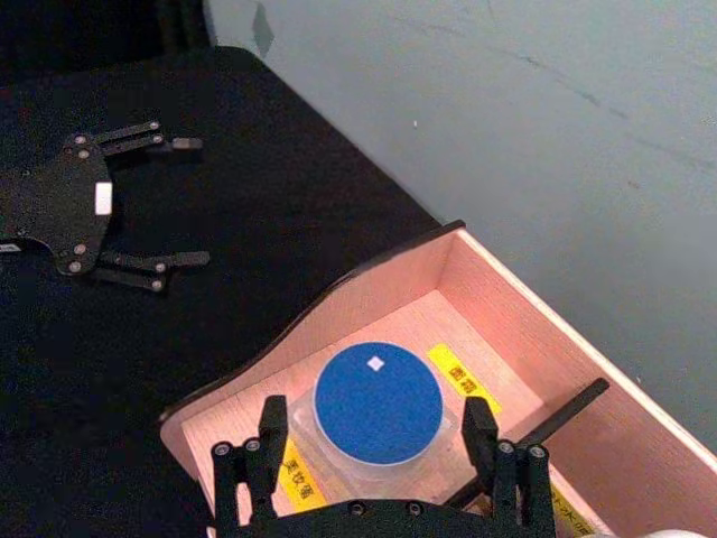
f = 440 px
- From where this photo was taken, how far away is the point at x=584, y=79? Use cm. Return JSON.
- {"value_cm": 27.8}
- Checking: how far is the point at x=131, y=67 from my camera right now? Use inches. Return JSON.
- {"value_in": 24.4}
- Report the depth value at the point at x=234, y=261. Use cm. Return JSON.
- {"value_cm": 40.3}
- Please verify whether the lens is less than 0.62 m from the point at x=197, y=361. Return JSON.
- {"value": true}
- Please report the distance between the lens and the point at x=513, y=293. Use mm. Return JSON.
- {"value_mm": 230}
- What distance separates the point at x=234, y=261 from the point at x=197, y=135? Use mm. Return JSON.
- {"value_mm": 214}
